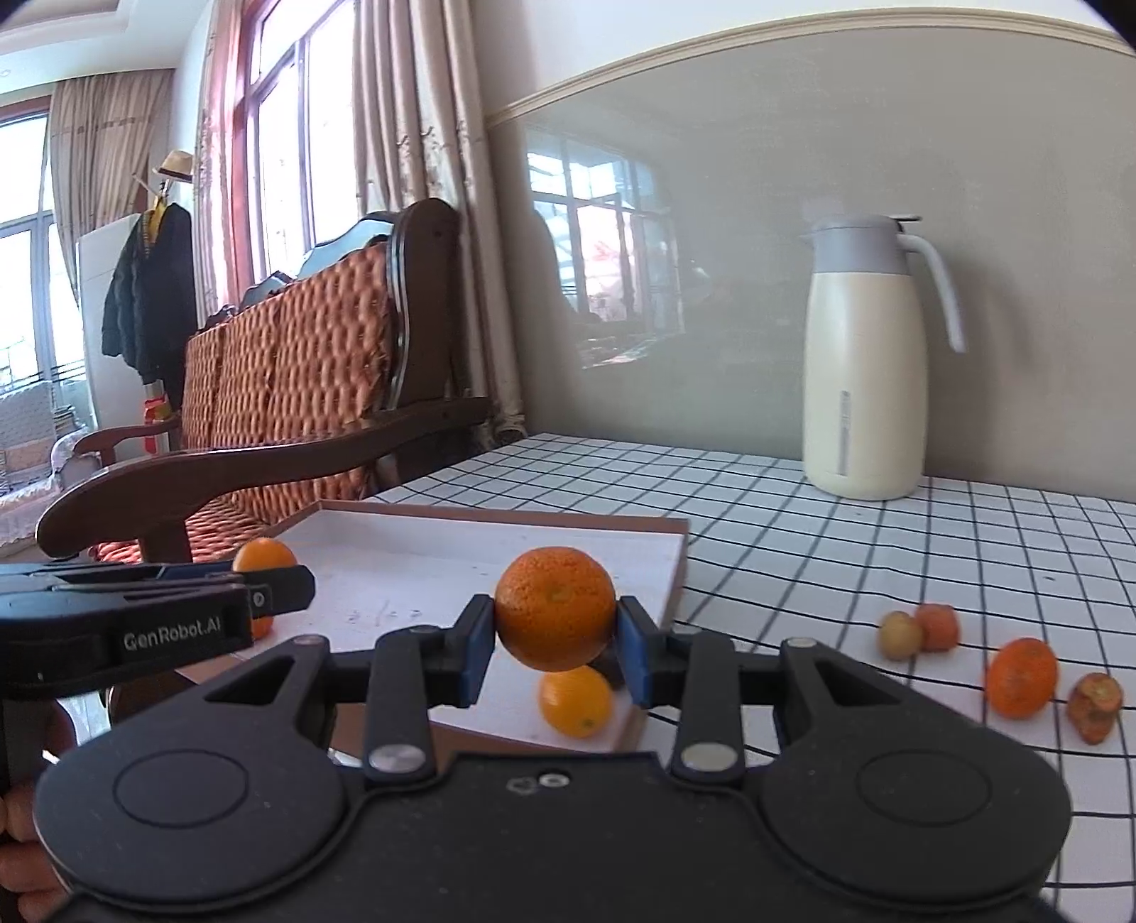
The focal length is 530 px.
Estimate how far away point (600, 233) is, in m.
0.716
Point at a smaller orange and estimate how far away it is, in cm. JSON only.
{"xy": [574, 700], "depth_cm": 22.6}
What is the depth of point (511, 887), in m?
0.038
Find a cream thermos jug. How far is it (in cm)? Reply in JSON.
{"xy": [865, 341], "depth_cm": 41.6}
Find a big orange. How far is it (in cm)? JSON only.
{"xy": [554, 601], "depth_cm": 13.4}
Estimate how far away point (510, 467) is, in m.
0.682
